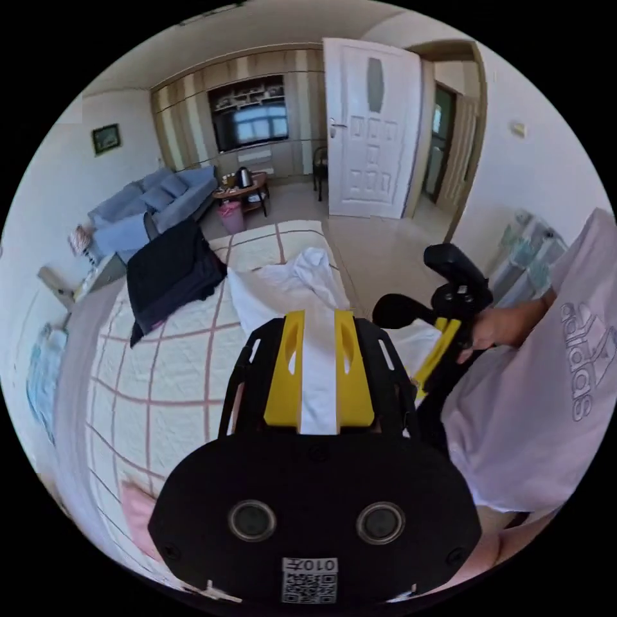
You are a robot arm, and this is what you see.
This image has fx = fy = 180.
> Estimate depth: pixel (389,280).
approximately 53.3 inches
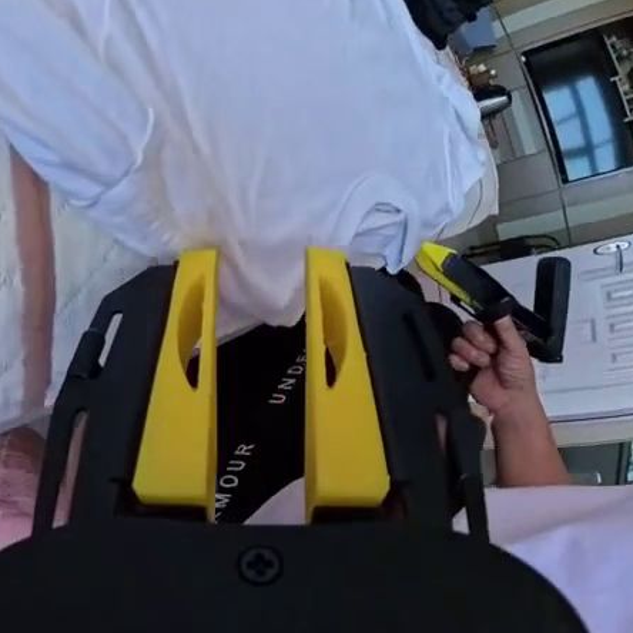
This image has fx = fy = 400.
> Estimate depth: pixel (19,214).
approximately 4.2 inches
